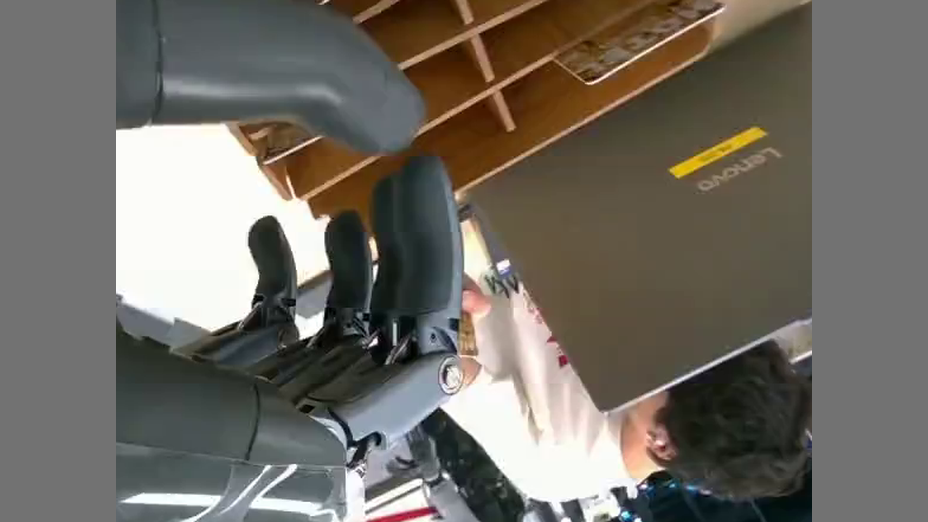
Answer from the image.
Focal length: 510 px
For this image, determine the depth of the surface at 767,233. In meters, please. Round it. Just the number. 0.36
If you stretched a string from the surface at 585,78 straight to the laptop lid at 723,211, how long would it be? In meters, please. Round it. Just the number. 0.23
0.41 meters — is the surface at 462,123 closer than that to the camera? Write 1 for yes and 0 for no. 1
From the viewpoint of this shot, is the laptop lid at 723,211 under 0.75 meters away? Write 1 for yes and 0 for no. 1
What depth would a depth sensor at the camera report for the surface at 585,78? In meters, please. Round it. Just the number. 0.20
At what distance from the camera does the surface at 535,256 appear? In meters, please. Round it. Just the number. 0.41
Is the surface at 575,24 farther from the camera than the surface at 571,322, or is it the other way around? surface at 571,322
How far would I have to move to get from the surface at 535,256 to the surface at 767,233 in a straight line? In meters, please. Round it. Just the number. 0.16
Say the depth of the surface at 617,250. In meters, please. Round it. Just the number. 0.39
